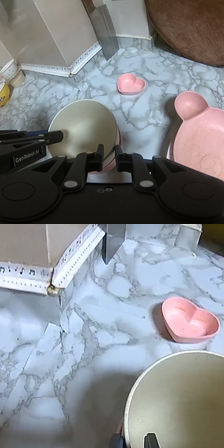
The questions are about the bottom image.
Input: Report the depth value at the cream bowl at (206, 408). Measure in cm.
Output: About 19.7 cm
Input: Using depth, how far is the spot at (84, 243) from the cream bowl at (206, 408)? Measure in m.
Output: About 0.271 m
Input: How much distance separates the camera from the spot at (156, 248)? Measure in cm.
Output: About 48.5 cm
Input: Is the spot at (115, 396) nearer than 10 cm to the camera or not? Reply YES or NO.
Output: NO
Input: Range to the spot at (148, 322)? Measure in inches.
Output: About 14.2 in
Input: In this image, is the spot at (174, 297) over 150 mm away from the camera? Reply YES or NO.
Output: YES
